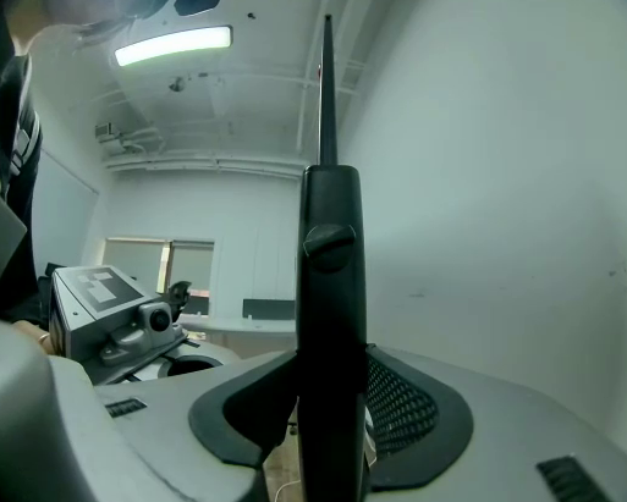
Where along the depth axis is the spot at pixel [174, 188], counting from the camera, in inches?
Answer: The camera is 91.1 inches from the spot at pixel [174, 188].
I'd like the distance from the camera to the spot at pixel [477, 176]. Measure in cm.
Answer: Looks like 45.1 centimeters.
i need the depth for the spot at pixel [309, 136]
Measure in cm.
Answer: I'd estimate 240.7 centimeters.
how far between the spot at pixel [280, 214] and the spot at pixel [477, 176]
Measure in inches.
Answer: Roughly 88.4 inches.
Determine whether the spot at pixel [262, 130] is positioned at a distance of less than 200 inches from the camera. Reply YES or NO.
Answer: YES
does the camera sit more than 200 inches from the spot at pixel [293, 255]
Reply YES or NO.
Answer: NO
